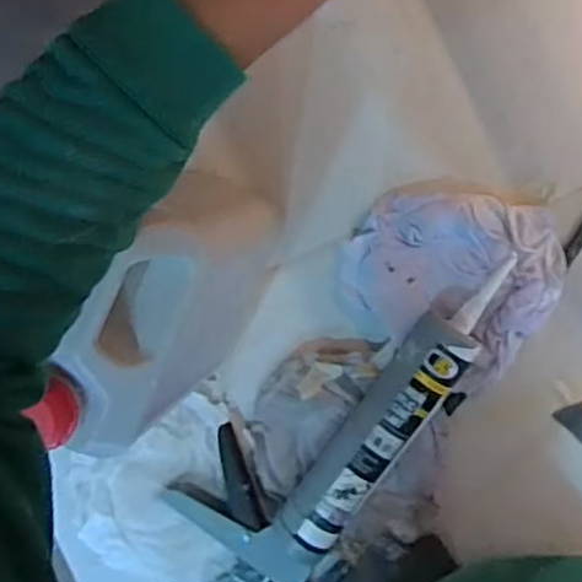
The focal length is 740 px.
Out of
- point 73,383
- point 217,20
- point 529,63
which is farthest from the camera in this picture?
point 529,63

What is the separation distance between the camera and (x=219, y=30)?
268 mm

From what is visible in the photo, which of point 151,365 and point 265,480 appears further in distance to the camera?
point 265,480

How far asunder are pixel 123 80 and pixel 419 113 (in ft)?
1.30

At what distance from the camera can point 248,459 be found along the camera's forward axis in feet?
2.23

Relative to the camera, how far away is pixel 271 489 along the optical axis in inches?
26.59

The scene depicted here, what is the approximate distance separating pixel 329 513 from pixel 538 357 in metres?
0.21

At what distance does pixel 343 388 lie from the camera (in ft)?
2.12

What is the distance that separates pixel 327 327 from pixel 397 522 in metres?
0.17

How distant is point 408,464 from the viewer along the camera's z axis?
25.57 inches

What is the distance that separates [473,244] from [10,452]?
0.42 metres

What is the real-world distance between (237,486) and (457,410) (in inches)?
7.84

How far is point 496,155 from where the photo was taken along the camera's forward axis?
0.61 meters

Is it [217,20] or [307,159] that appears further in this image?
[307,159]

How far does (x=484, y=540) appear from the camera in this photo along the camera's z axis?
2.144 ft

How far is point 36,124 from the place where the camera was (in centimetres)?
27.1

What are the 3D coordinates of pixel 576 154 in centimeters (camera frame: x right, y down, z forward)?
(23.7, -11.4, 59.4)

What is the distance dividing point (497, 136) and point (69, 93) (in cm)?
43.0

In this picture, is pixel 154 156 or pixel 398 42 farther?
pixel 398 42

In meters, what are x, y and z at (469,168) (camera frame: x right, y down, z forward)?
(0.152, -0.104, 0.614)

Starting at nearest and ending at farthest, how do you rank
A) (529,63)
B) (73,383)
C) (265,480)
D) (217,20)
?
(217,20)
(73,383)
(529,63)
(265,480)

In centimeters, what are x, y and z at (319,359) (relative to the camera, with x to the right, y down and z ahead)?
(2.6, 5.6, 65.3)

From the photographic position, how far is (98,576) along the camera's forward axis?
73.4 cm
